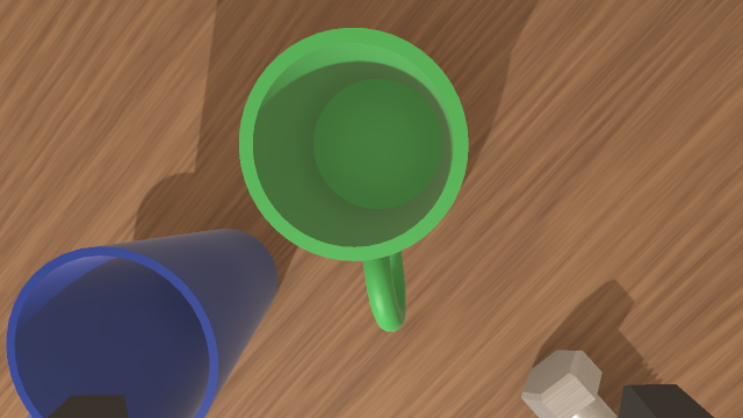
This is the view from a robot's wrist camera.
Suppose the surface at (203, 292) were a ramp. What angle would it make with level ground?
84°

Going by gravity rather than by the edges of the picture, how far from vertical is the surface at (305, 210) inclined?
1°

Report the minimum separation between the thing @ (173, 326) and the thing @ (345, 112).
29 millimeters

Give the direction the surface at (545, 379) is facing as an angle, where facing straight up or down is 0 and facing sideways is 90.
90°

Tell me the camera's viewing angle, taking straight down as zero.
10°

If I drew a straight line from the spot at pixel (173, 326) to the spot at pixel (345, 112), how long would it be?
131 millimeters

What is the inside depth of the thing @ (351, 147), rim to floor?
83 millimeters

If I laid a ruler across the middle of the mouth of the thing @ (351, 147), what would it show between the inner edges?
67 millimeters

